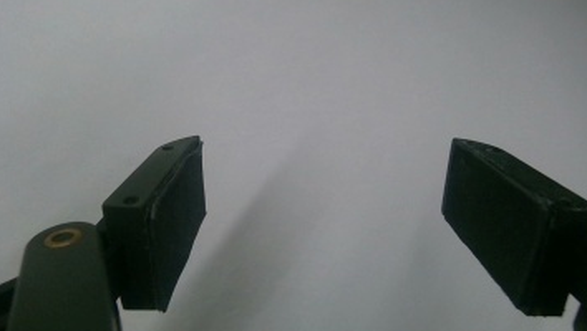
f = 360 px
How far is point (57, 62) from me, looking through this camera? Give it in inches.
6.3 inches
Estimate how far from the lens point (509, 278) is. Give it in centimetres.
8.0 centimetres
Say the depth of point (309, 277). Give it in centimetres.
14.1 centimetres
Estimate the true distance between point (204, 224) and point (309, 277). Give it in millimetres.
46 millimetres
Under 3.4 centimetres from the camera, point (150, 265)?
No
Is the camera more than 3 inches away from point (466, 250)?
Yes
